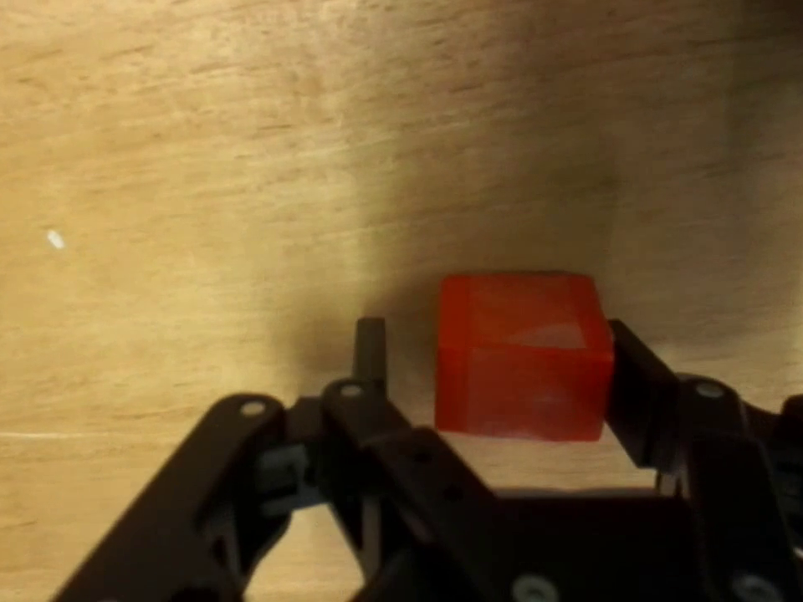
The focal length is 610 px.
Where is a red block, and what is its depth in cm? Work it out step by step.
Location: (524, 335)
Opposite edges: (437, 352), (612, 358)
Size in the image = √((612 - 437)² + (358 - 352)²) = 175 px
Physical size ≈ 3.9 cm
Distance from the camera = focal length × physical size / size in the image = 610 × 3.9 / 175 = 13.6 cm
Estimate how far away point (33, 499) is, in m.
0.209
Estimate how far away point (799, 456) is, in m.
0.114
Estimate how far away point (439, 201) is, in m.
0.160
